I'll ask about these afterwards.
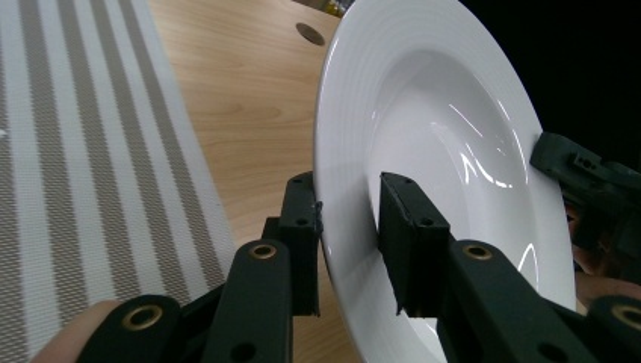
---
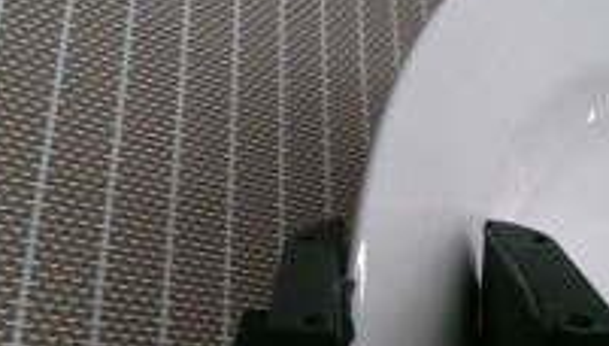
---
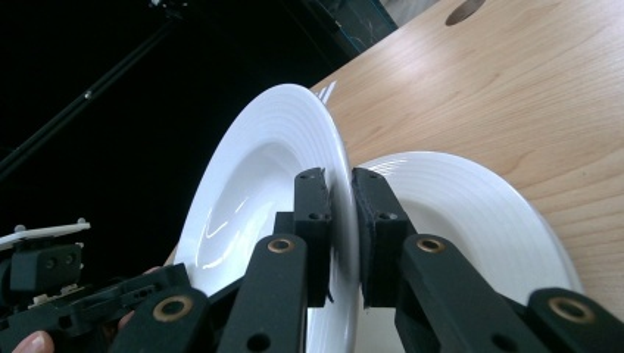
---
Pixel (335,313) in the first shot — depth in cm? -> 23 cm.
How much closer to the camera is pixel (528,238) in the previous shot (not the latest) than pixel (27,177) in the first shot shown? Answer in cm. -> 8 cm.
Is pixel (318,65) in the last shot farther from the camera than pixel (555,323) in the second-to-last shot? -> Yes.
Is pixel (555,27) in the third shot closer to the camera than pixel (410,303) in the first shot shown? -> No.
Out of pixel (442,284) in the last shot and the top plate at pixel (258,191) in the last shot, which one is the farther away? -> The top plate at pixel (258,191) in the last shot.
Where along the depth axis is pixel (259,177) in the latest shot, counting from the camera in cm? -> 21 cm.
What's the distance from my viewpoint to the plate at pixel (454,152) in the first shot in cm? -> 19 cm.
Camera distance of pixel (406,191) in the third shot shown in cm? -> 17 cm.
